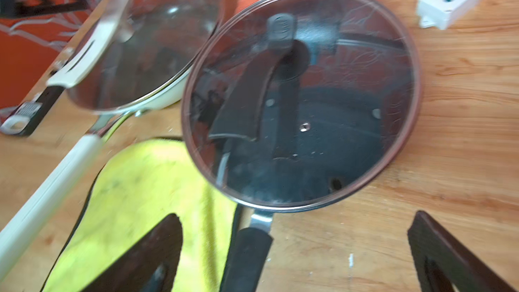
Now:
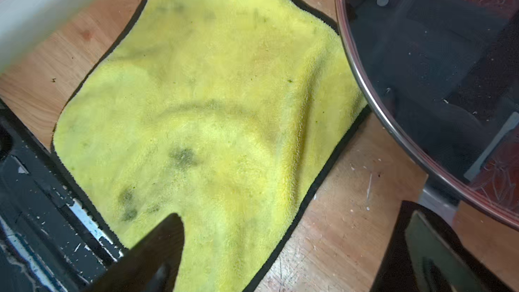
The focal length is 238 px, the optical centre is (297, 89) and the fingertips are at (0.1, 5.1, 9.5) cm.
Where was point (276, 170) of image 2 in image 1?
[195, 266]
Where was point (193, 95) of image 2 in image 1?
[132, 242]
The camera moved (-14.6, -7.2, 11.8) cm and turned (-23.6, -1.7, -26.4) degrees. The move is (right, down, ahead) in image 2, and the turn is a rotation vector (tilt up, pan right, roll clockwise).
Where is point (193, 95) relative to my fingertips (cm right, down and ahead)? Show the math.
Same point in image 1: (132, 242)
Lens distortion: small
With the camera's turn undone = (132, 242) rotated by (23.6, 1.7, 26.4) degrees = (133, 55)
Shift in x = 133 − 193 = -60 px
Pixels from centre = 133 − 297 = -164 px
Depth = (focal length × move right − pixels from centre × move ahead) ÷ shift = (238 × (-14.6) − (-164) × 11.8) ÷ (-60) = (-3474.8 − (-1935.2)) ÷ (-60) = -1539.6 ÷ (-60) = 25.7 cm
Right of the camera = (x − centre x) × depth ÷ focal length = (193 − 297) × 25.7 ÷ 238 = -11.2 cm
Down from the camera = (y − centre y) × depth ÷ focal length = (95 − 89) × 25.7 ÷ 238 = 0.6 cm
From the fingertips = (right, down, depth) − fingertips = (-11.2, 0.6, 25.7) − (0.1, 5.1, 9.5) = (-11.3, -4.5, 16.2) cm
Is that point where the fingertips would close? no
